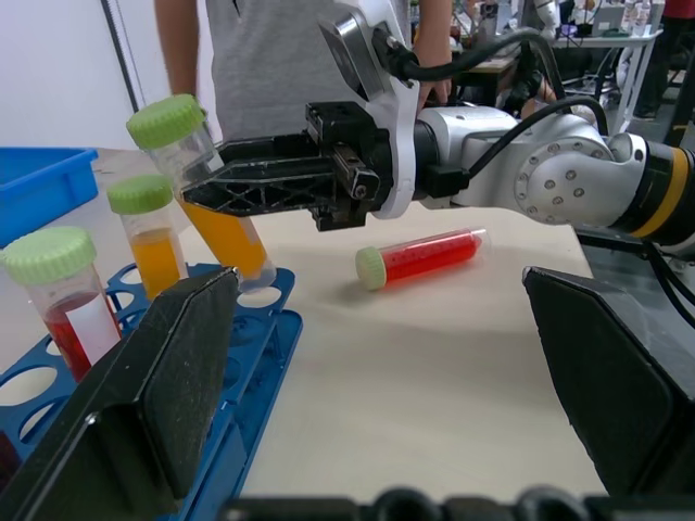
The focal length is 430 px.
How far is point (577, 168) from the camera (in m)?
0.237
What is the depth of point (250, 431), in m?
0.241
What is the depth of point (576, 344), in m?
0.080
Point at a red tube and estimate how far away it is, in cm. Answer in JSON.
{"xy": [418, 255], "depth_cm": 35.6}
